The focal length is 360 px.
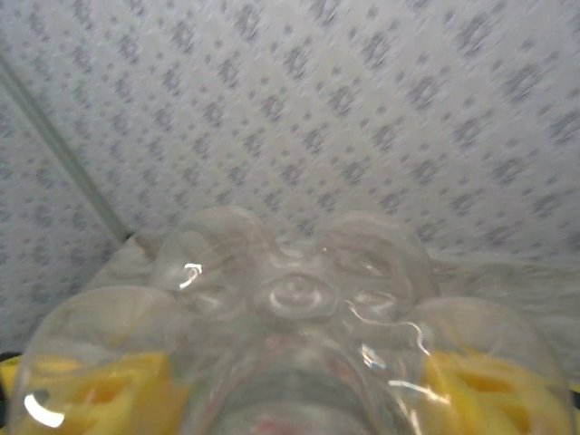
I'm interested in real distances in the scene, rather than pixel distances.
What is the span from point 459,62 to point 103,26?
1.822 ft

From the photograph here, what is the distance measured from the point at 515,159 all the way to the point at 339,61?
288mm

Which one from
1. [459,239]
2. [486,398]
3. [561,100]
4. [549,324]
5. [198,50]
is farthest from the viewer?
[459,239]

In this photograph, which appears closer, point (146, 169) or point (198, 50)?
point (198, 50)

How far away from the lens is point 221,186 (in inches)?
28.96

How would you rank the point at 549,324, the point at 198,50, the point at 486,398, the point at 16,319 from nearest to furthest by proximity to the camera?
the point at 486,398, the point at 549,324, the point at 198,50, the point at 16,319

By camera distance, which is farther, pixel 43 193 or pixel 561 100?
pixel 43 193

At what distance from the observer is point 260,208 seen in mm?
742

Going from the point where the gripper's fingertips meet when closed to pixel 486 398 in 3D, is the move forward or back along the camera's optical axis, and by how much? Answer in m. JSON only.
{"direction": "back", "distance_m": 0.033}

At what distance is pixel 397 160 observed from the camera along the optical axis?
565 mm

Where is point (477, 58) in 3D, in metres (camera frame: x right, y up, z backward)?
(0.232, 0.199, -0.438)

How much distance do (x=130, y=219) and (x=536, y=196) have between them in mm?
894

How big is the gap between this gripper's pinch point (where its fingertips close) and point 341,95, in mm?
491

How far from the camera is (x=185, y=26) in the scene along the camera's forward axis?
0.54 m

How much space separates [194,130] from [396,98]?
36.8cm

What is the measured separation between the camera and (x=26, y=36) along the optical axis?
0.65 metres

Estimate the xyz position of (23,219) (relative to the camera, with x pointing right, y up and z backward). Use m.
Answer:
(-0.574, -0.004, -0.750)

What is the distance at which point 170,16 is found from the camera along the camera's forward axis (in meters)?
0.53

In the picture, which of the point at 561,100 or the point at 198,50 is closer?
the point at 561,100

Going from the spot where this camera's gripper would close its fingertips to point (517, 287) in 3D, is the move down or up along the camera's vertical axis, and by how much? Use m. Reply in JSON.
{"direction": "down", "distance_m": 0.074}

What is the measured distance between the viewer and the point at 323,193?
65.8 cm

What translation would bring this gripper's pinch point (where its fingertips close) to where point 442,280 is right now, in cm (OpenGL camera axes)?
(25.4, -7.0, -50.1)

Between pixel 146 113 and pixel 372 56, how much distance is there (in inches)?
17.18

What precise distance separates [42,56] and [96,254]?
47.2 centimetres

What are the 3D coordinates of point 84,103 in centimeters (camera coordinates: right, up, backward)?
(-41.9, 23.2, -71.2)

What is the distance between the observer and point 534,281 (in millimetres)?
549

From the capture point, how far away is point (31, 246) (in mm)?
767
